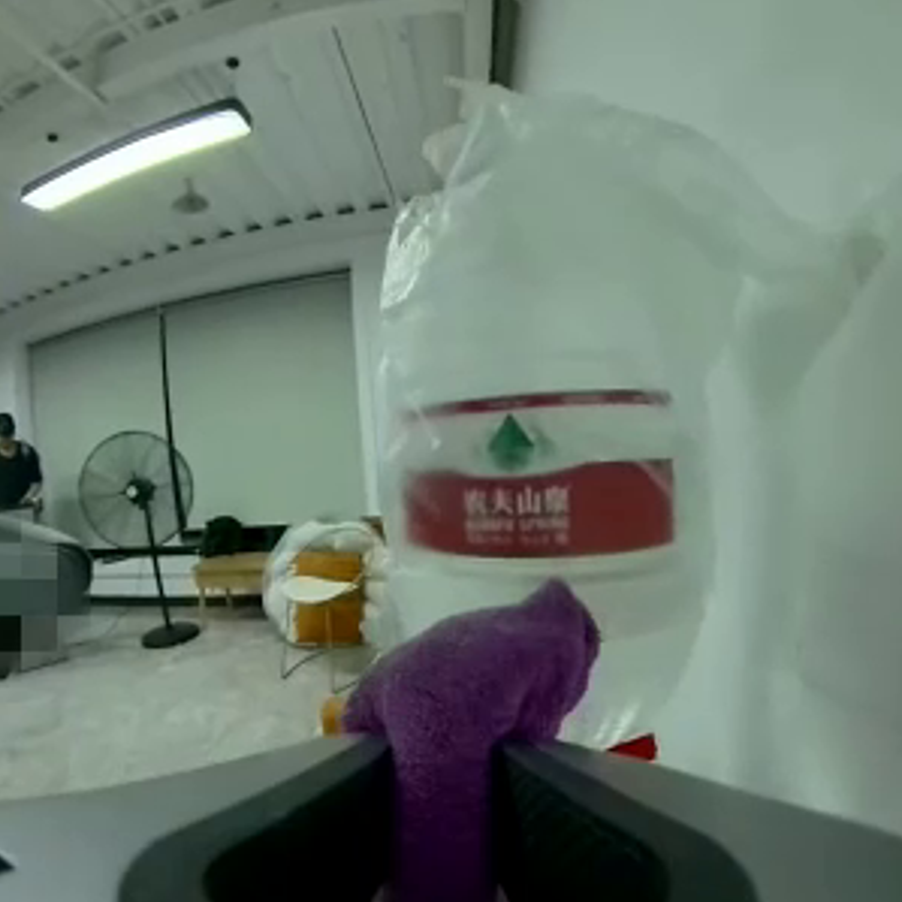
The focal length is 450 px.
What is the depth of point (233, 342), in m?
3.238
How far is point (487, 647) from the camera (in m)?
0.108
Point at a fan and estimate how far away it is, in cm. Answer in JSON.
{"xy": [137, 475], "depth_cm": 268.2}
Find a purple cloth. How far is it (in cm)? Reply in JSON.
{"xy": [438, 722], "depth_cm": 9.8}
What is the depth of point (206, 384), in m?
3.306
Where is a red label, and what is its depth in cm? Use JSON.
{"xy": [598, 508], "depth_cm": 26.1}
